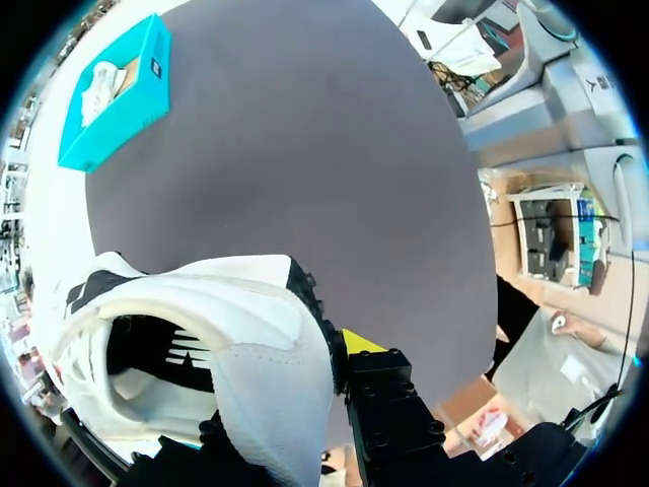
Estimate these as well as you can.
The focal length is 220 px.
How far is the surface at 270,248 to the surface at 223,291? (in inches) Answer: Best guess: 11.8 in.
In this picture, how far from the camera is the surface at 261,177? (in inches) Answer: Maybe 13.8 in.
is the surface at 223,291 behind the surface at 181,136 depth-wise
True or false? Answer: false
